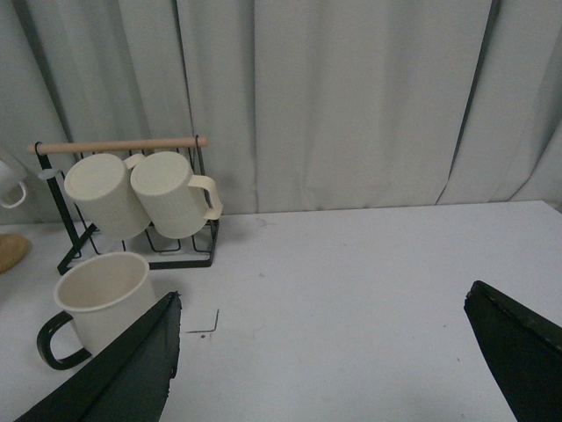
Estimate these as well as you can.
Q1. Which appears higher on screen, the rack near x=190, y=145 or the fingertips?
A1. In the photo, the rack near x=190, y=145 appears higher than the fingertips.

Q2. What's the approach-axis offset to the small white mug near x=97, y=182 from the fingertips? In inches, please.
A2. About 12.3 in, forward only.

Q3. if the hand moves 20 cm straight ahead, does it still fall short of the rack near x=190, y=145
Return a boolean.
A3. True

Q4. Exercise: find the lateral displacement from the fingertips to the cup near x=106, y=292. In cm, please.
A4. 22.1 cm to the left, approximately.

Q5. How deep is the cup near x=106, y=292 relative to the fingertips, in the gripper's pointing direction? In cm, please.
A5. 24.1 cm more.

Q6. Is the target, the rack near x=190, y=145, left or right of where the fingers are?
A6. Pretty sure it's left.

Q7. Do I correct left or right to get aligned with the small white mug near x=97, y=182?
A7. Left, as far as I can tell.

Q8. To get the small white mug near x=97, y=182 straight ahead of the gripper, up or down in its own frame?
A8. Shift down.

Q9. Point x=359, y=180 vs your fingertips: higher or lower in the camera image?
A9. In the camera image, point x=359, y=180 appears higher than the fingertips.

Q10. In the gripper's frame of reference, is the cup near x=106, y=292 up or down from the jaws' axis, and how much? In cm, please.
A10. The TCP, moving up or down in the end effector's frame to center on the cup near x=106, y=292, needs to go 22.2 cm down.

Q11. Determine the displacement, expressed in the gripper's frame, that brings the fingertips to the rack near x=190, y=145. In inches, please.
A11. It's 5.4 in to the left, 3.6 in down and 15.7 in forward in the gripper's frame.

